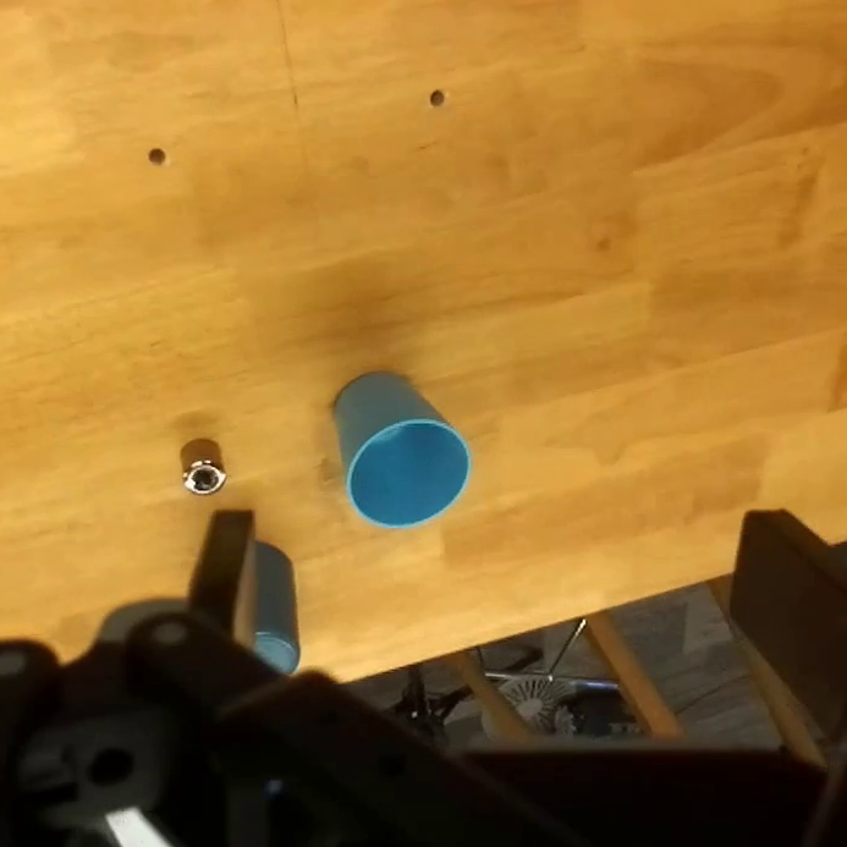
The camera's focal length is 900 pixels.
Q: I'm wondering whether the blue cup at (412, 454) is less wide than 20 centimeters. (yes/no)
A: yes
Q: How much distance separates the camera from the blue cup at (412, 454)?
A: roughly 59 centimeters
